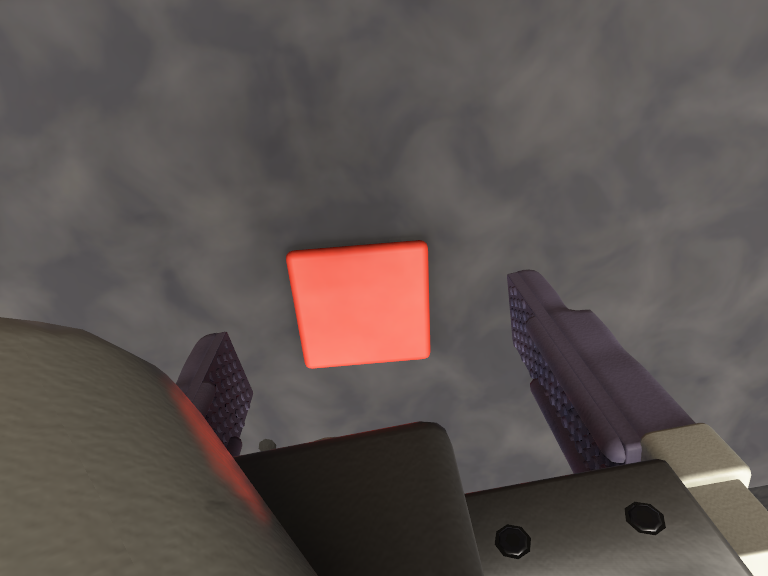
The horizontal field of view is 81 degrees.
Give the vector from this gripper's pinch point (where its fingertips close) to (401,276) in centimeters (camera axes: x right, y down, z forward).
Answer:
(1.2, -2.2, 6.8)

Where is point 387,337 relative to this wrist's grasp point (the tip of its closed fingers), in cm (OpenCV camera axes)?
(0.6, 1.0, 8.4)

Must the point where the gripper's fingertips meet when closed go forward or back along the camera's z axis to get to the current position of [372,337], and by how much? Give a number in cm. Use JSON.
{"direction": "forward", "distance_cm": 8.3}

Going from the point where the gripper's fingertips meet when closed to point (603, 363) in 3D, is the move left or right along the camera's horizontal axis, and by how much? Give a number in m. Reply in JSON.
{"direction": "right", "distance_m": 0.053}

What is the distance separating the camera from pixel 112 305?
0.233m

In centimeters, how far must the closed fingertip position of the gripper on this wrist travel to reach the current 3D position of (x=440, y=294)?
9.0

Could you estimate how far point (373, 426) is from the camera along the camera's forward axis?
28.0 cm

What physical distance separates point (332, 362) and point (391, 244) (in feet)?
0.244

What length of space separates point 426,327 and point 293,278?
0.242 feet

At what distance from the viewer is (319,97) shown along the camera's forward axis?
193mm

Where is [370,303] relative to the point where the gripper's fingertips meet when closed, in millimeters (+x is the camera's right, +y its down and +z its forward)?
(-3, -9, 74)

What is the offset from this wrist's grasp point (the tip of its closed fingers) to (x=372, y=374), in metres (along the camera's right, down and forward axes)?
(-0.003, 0.033, 0.104)

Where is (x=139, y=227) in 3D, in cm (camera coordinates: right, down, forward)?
(-11.6, -2.9, 21.5)

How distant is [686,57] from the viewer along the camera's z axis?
193 mm

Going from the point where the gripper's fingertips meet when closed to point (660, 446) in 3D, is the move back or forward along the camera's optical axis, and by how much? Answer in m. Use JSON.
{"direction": "back", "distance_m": 0.079}

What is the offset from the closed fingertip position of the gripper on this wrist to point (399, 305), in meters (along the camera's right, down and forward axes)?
(0.012, -0.008, 0.075)

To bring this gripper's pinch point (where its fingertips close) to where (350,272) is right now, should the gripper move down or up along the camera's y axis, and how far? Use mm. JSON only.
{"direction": "up", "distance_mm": 24}

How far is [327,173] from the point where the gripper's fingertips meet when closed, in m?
0.089

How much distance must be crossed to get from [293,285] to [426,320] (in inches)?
2.80

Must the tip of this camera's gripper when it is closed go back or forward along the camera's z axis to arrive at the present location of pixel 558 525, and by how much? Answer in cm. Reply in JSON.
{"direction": "back", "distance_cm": 9.5}
